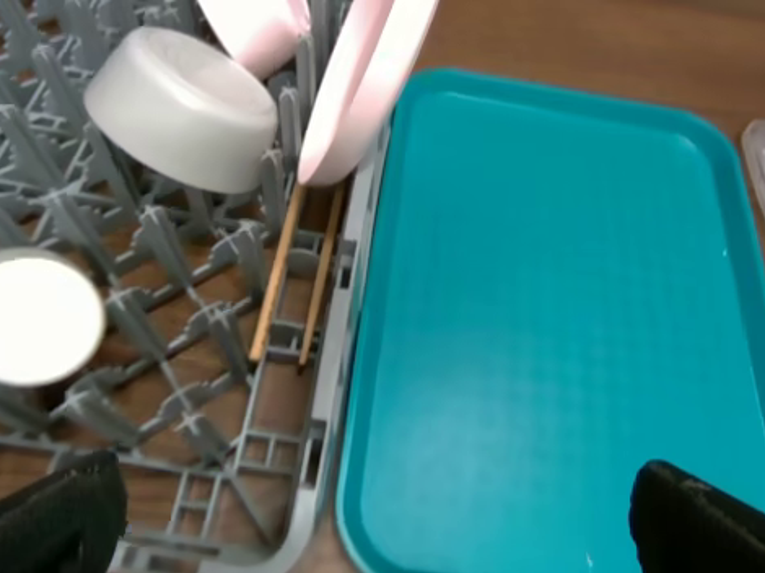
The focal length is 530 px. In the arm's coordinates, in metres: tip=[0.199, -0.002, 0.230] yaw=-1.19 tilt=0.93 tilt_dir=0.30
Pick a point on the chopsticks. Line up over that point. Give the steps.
Chopsticks: at (277, 277)
Where the gripper would land: (327, 537)
Gap right in the image ≈ -0.042 m
Gap up in the image ≈ 0.150 m
Image right, in the arm's axes = (cos(yaw), sin(yaw)) = (cos(-1.19), sin(-1.19)) = (0.372, -0.928)
Image up, in the arm's axes = (-sin(yaw), cos(yaw)) = (0.928, 0.372)
Move = gap right × image right + gap up × image up = -0.042 × (0.372, -0.928) + 0.150 × (0.928, 0.372) = (0.124, 0.095) m
Goal = tip + move = (0.199, -0.002) + (0.124, 0.095) = (0.323, 0.093) m
Distance to move = √(0.124² + 0.095²) = 0.156 m
Already lined up (within 0.02 m)? 0.156 ≥ 0.02, so no
